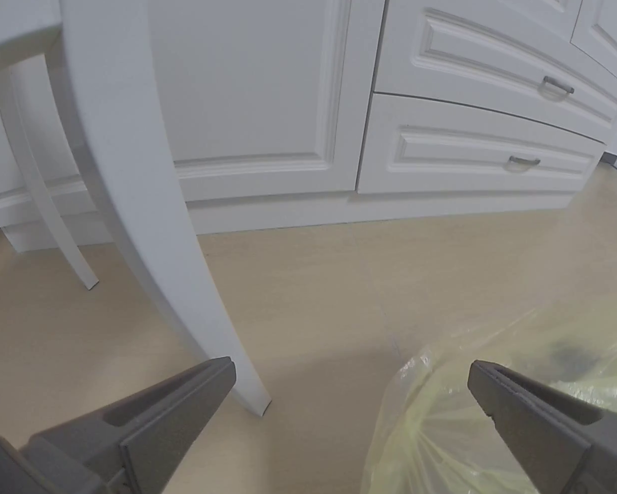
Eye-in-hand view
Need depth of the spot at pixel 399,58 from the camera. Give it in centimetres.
around 30.1 cm
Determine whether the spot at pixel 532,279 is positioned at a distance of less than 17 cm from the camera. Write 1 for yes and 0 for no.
0
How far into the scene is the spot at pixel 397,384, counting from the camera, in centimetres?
around 30.2 cm
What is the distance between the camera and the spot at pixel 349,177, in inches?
around 17.4 in
